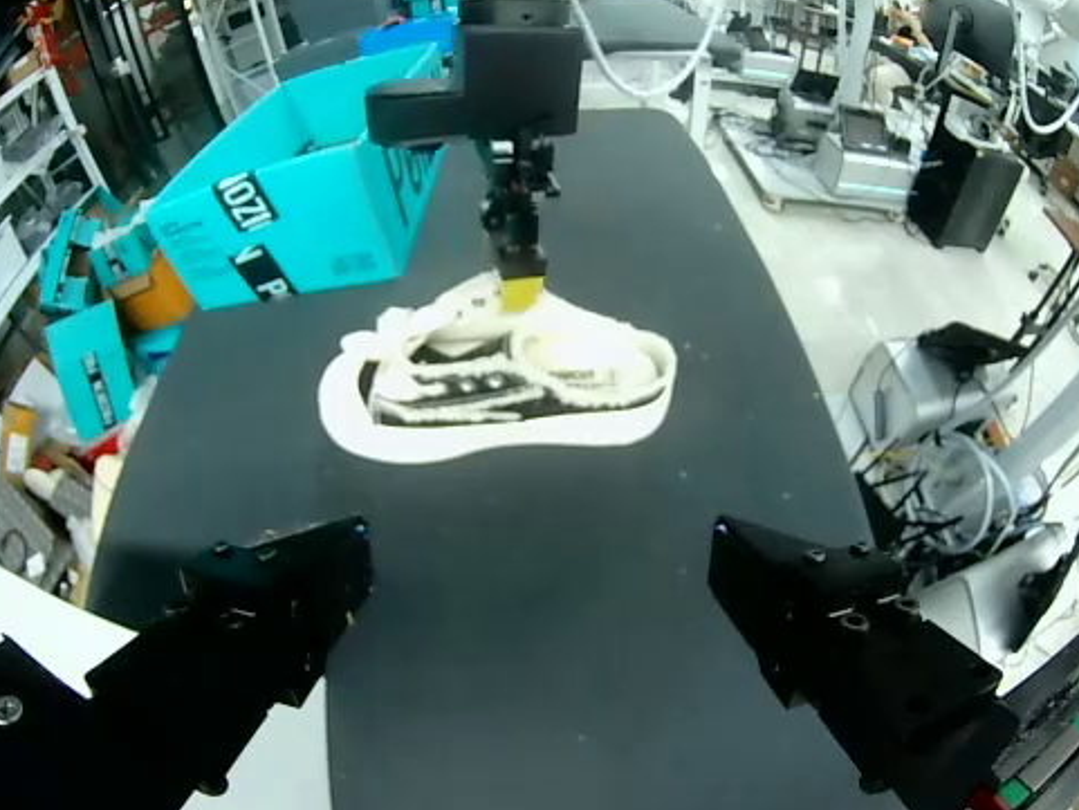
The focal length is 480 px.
Tell me the width of the sneaker in the real world. -> about 123 mm
Compute the norm of the vector from the sneaker at pixel x=458, y=375 to the shoebox at pixel x=288, y=207. -> about 248 mm
So how far away from us is the shoebox at pixel x=288, y=207 in this picture? -> about 389 mm
How far from the camera would you say the sneaker is? -> about 327 mm
